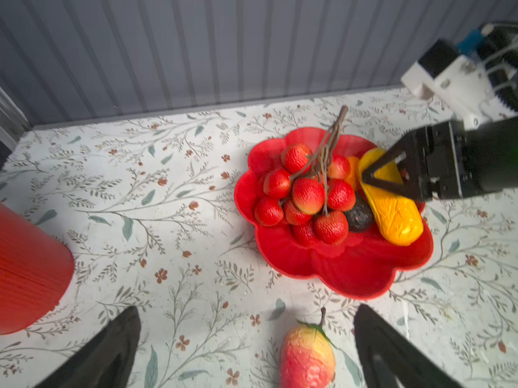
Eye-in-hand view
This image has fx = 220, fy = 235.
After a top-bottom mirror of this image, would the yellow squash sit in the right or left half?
right
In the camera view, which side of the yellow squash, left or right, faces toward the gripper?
left
